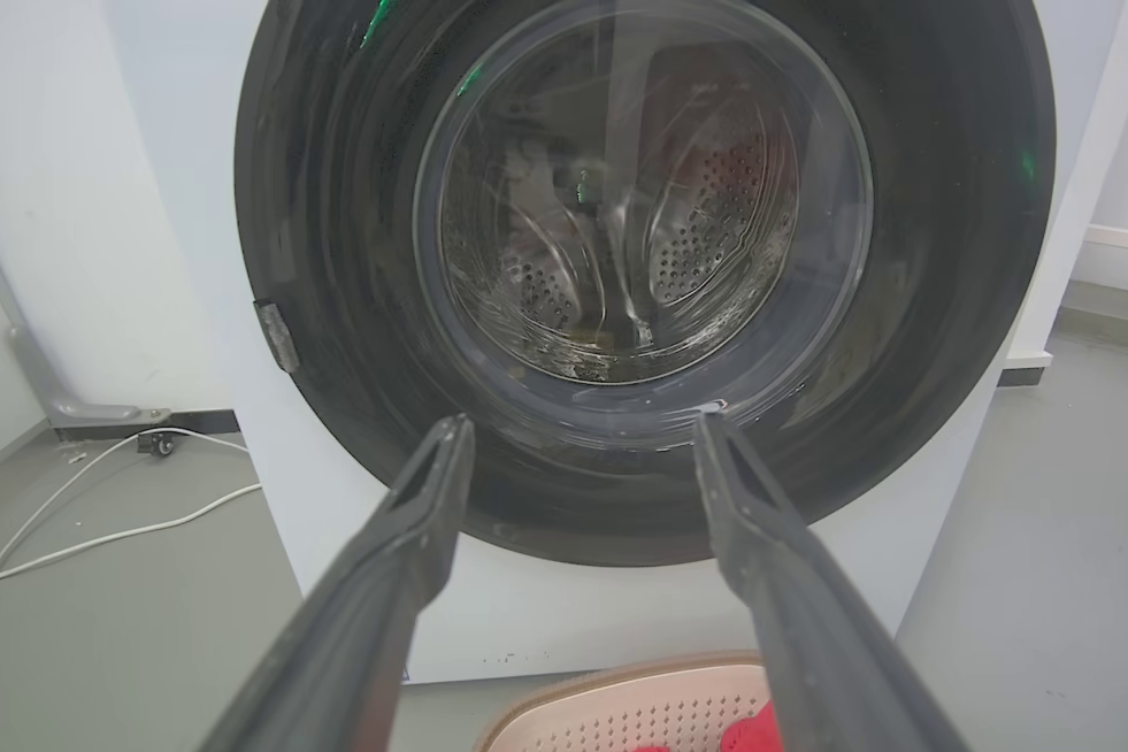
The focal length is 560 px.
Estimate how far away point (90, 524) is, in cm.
88.7
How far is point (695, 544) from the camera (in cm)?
45.2
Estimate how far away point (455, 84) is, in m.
0.329
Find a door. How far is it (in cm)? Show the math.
Position in the image: (323, 231)
Endpoints: (251, 283), (1022, 283)
Size in the image = 1022 − 251 = 771 px
True size ≈ 49.1 cm
Distance from the camera = focal length × true size / size in the image = 560 × 49.1 / 771 = 35.7 cm
